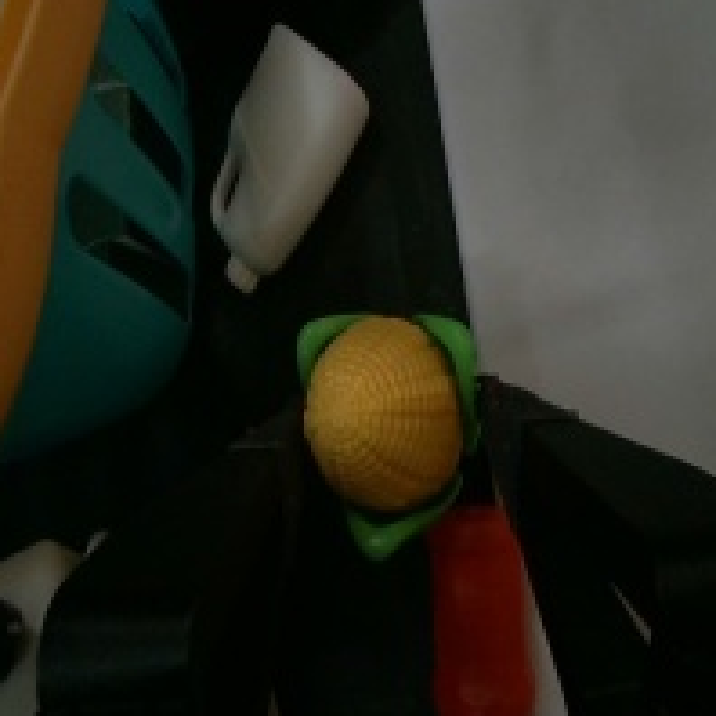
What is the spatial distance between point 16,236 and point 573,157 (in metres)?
0.159

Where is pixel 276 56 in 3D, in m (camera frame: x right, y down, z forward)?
(-0.028, -0.079, 0.196)

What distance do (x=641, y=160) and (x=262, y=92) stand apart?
0.129 metres

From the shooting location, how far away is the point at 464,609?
0.156 m

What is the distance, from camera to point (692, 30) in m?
0.175

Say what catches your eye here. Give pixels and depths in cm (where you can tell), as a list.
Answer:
- red pepper (482, 638): 15.5 cm
- corn (385, 410)

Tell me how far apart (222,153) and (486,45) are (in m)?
0.105

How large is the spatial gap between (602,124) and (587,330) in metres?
0.052

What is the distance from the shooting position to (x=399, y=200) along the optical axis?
0.200 metres

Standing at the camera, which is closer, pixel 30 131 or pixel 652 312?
pixel 30 131

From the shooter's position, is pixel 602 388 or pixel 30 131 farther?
pixel 602 388

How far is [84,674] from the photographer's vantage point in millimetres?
71

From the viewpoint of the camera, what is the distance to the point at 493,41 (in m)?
0.195

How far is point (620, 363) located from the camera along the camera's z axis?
17.4 centimetres

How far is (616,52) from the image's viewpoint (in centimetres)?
18.2

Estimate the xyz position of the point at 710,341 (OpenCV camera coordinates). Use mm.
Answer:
(107, -4, 166)

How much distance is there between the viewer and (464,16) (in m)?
0.199

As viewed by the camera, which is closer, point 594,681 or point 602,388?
point 594,681
